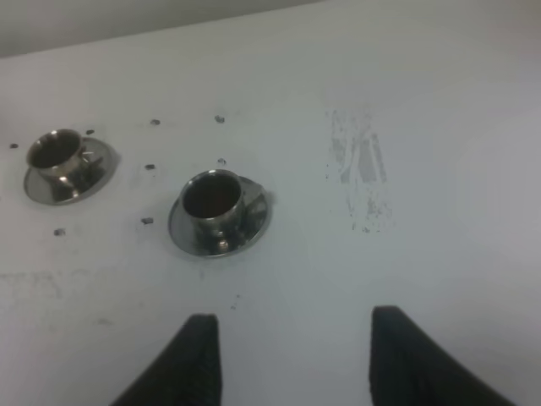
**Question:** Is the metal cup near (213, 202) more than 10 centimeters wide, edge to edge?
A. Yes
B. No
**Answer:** B

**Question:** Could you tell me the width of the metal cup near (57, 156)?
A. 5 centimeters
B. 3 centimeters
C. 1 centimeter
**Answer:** A

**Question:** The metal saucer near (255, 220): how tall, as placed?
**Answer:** 2 centimeters

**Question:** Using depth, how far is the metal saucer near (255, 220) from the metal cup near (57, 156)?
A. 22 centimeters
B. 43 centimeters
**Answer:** A

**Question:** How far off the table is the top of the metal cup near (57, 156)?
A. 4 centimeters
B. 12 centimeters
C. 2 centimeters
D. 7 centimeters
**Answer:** A

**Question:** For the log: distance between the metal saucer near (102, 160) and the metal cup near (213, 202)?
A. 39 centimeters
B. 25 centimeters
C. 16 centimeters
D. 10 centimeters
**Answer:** C

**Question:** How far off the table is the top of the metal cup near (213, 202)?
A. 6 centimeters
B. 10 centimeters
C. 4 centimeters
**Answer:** C

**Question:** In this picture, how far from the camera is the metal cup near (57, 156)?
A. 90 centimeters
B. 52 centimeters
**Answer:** B

